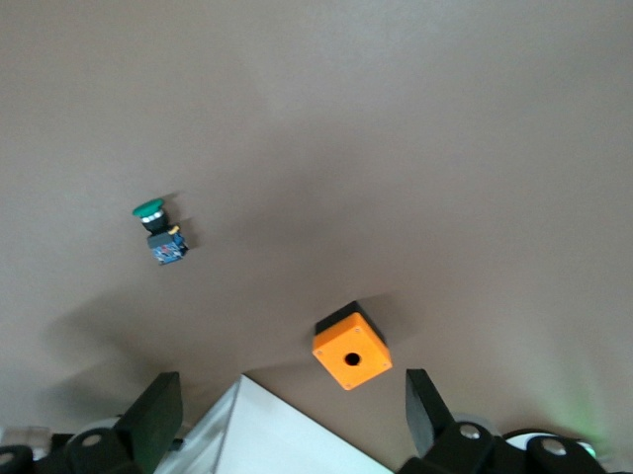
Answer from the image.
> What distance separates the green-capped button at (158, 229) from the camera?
47.7 cm.
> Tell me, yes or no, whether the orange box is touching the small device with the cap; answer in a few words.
No, they are apart.
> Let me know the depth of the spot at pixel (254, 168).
46.5 cm.
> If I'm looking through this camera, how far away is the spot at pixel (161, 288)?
53.0 cm.
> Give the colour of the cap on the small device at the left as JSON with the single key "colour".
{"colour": "green"}
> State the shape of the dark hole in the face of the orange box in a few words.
Round
